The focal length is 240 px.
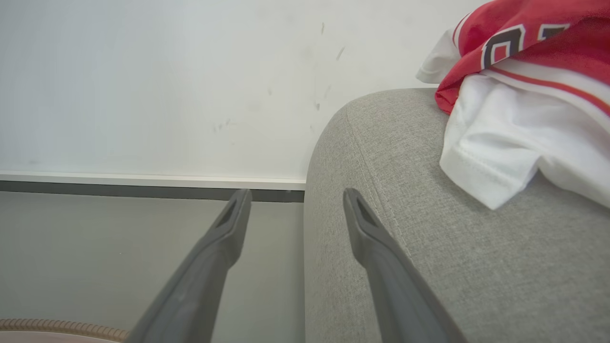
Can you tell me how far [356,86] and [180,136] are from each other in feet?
1.206

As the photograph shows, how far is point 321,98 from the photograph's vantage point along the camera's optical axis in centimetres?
43.1

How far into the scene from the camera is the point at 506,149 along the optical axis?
10.9cm

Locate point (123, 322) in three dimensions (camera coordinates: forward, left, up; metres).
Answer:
(0.366, 0.297, -0.216)

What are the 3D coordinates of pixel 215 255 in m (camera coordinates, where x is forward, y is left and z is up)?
(0.076, 0.029, -0.021)

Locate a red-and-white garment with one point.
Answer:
(524,118)

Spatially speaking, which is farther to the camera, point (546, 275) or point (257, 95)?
point (257, 95)

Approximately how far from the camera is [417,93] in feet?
0.807

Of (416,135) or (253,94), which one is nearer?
(416,135)

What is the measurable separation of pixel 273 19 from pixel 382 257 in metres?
0.410

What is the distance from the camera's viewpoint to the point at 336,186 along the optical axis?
0.199 metres

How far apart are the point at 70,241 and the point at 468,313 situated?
67.1 cm

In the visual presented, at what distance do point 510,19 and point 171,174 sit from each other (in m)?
0.604

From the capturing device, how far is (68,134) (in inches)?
18.71

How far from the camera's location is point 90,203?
1.772ft

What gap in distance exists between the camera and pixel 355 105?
0.260m

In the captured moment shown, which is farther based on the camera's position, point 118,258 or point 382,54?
point 118,258

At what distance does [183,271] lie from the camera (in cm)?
6.8
